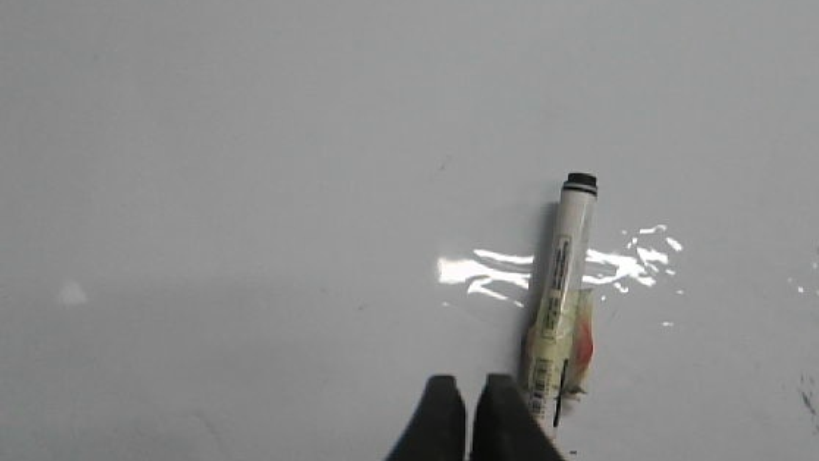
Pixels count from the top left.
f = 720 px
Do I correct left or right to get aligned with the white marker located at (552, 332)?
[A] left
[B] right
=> B
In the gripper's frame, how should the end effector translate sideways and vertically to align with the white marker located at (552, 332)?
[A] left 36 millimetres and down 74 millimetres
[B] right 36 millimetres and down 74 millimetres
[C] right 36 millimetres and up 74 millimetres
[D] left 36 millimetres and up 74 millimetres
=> B
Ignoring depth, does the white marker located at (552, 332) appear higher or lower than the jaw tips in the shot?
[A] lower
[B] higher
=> B
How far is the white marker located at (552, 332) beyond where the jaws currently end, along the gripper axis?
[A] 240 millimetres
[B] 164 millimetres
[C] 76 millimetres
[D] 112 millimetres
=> B
